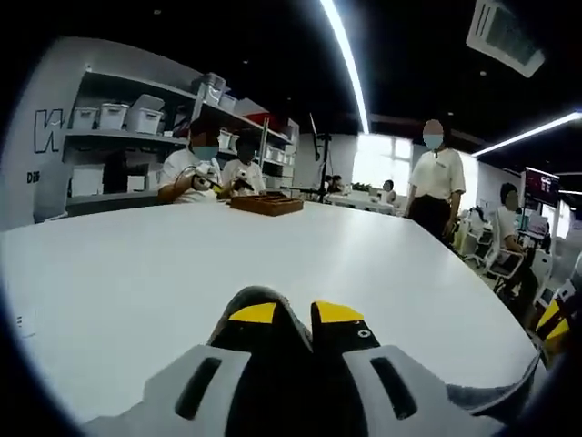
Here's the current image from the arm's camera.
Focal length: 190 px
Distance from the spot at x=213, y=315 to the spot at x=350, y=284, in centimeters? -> 21.4 centimeters.
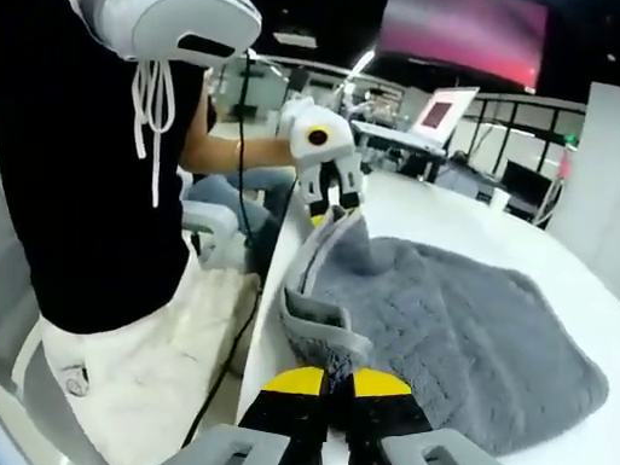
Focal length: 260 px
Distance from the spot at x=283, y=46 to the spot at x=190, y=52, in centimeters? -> 603.4 centimeters.
